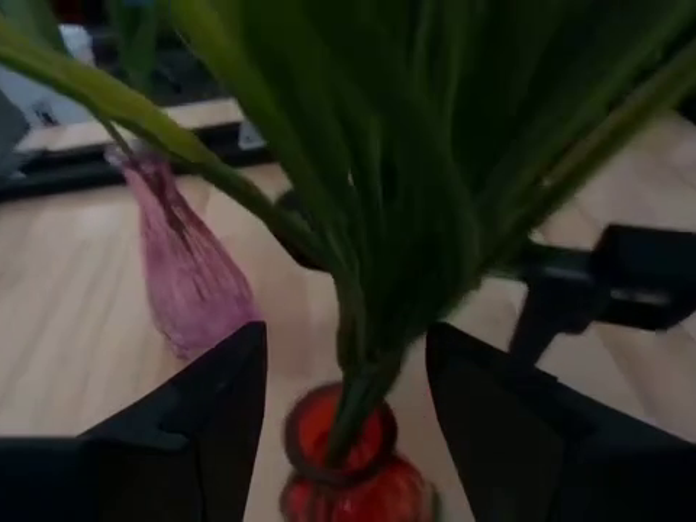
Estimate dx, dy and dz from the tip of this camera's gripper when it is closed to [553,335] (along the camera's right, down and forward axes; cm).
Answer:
(8.3, 1.1, 9.1)

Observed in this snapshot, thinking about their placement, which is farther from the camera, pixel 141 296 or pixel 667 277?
pixel 141 296

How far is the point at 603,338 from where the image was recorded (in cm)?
29.7

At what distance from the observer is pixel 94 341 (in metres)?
0.327

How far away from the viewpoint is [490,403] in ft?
0.260

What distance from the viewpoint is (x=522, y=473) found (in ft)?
0.233

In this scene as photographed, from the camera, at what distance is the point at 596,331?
0.302m

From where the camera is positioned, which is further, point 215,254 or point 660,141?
point 660,141

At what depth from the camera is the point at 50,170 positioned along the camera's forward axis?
1.607 ft

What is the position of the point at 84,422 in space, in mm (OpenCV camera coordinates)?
(-165, 101, 279)

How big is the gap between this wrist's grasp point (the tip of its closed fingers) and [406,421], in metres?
0.175

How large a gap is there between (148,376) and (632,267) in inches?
10.88

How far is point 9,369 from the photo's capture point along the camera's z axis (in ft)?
1.031

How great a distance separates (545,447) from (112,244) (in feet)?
1.382

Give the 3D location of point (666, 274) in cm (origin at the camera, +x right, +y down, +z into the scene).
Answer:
(11.3, 0.5, 17.6)

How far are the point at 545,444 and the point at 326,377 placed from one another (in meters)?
0.234

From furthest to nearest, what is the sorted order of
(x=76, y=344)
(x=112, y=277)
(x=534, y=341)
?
(x=112, y=277)
(x=76, y=344)
(x=534, y=341)

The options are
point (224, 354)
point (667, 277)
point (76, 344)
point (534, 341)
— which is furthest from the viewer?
point (76, 344)

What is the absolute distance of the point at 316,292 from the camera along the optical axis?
1.128ft

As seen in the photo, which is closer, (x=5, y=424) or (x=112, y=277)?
(x=5, y=424)

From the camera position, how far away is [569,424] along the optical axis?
0.211ft

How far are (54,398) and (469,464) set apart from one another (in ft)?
1.000

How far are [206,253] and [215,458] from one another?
0.741 ft

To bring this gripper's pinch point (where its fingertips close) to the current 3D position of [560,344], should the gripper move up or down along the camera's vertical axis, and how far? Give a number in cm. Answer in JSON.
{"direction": "down", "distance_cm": 3.1}

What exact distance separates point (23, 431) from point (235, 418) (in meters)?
0.289

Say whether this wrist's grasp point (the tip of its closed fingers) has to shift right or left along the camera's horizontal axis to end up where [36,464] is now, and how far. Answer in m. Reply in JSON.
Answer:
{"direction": "left", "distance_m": 0.024}

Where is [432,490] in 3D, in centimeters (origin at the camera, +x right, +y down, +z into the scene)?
(4.2, 11.5, 23.7)
